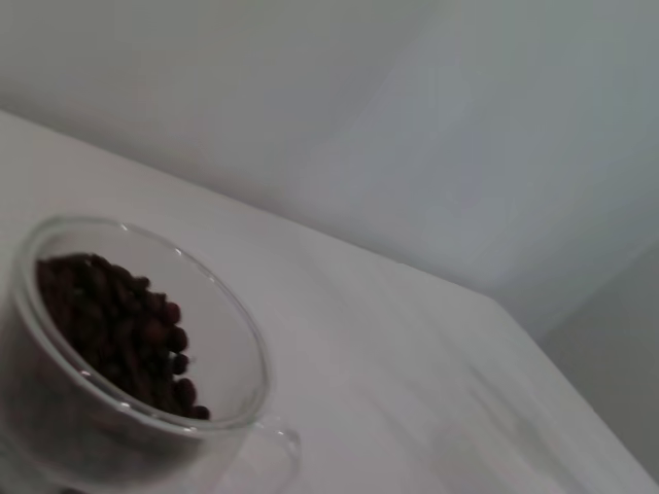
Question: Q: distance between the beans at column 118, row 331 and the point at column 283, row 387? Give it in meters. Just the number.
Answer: 0.179

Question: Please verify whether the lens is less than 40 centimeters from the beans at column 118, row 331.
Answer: yes

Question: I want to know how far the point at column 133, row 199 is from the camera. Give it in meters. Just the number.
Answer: 0.407

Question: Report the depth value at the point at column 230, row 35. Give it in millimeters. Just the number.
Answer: 433

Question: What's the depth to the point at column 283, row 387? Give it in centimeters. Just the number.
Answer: 36.3

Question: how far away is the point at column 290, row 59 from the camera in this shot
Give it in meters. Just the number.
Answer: 0.468

